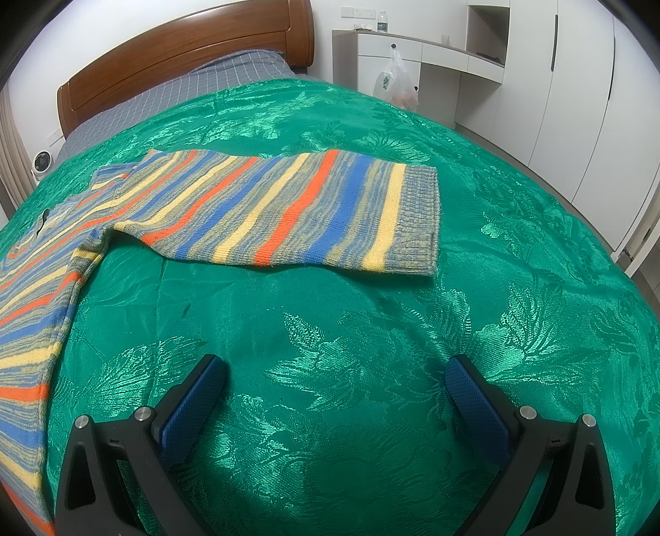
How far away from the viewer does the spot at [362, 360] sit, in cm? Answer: Roughly 9.9 cm.
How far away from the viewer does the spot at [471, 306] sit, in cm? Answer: Roughly 11.0 cm.
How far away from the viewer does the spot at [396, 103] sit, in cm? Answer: Roughly 124.1 cm.
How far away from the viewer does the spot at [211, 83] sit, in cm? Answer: Roughly 91.2 cm.
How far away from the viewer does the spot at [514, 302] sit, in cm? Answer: Roughly 10.8 cm.
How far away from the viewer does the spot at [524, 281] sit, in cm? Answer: Roughly 11.6 cm.
